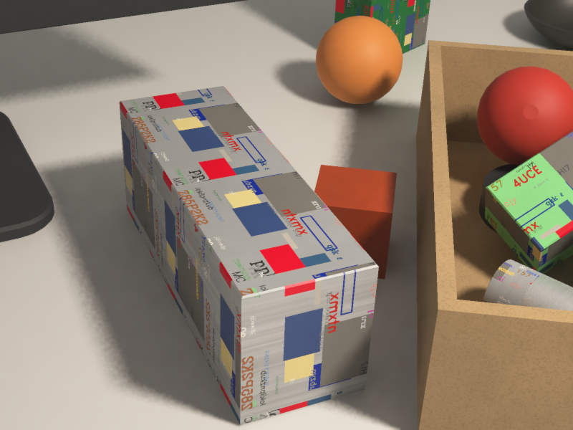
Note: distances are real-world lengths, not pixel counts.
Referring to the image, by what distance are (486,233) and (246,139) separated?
16.6 cm

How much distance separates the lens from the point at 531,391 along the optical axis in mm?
398

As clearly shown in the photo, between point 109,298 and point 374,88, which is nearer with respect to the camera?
point 109,298

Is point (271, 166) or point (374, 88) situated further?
point (374, 88)

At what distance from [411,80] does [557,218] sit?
0.943 ft

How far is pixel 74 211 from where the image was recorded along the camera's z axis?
571 millimetres

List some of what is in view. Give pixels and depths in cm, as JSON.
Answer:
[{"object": "ball", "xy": [359, 59], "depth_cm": 66.9}]

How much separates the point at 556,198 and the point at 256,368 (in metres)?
0.202

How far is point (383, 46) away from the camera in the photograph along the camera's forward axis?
0.673 m

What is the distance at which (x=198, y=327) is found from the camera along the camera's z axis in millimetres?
461

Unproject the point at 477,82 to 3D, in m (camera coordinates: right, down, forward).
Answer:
(0.133, -0.092, 0.635)

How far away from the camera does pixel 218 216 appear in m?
0.433

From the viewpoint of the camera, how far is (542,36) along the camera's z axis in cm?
85.0

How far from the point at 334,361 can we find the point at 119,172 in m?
0.250

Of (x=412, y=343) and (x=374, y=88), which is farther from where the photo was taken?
(x=374, y=88)

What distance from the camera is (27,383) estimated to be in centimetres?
44.1

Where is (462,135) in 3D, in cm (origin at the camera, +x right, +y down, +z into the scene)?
(12.7, -5.8, 65.8)

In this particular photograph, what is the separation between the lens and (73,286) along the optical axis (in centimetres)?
50.7
